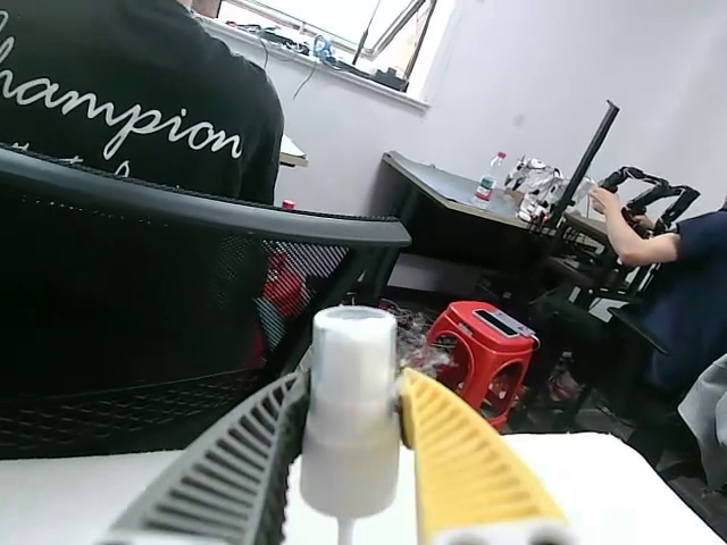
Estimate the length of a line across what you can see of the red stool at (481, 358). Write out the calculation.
Actual size: about 36.3 cm
Edge pixels: (431, 325), (521, 384)
Size in pixels = sqrt((521 - 431)^2 + (384 - 325)^2) = 108 px
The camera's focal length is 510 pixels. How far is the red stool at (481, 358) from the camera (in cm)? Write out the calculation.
Distance = focal length * actual size / size in pixels = 510 * 36.3 / 108 = 171.4 cm
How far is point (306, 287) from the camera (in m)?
0.514
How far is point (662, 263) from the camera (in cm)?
164.1
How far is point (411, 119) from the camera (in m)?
2.115
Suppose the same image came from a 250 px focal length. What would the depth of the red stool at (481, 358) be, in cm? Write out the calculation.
Distance = focal length * actual size / size in pixels = 250 * 36.3 / 108 = 84.0 cm
